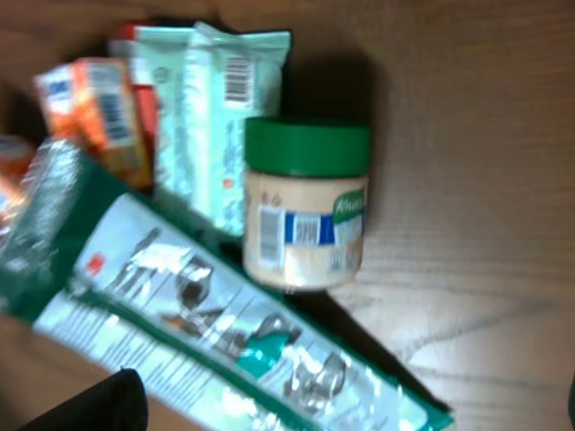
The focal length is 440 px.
Q: If the robot clears objects from right to left in the image, which does it pick first, the small bottle seen at (306, 156) or the package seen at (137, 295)? Format: JSON
A: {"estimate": "the small bottle"}
Q: After rotating the picture half a turn, is the package on the right or left of the small bottle seen at (306, 156)? Format: JSON
A: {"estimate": "right"}
